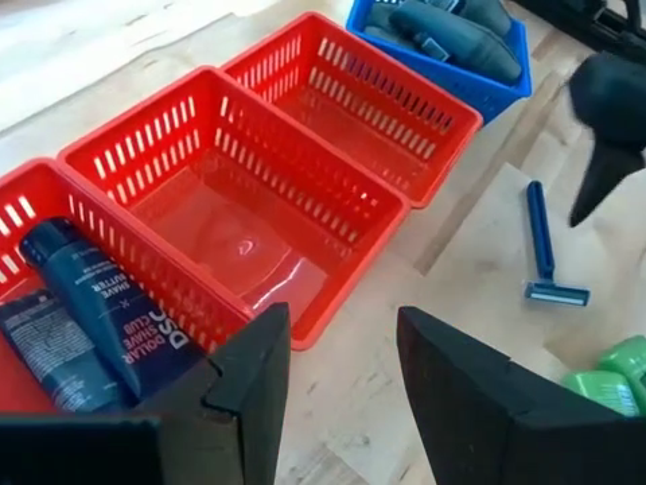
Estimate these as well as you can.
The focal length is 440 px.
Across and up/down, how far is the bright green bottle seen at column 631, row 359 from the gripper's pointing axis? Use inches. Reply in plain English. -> The in-plane displacement from the gripper axis to the bright green bottle seen at column 631, row 359 amounts to 8.0 inches to the right and 4.3 inches down.
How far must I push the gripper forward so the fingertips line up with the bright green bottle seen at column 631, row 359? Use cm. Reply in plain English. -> The axial distance from the jaws to the bright green bottle seen at column 631, row 359 is 14.4 centimetres.
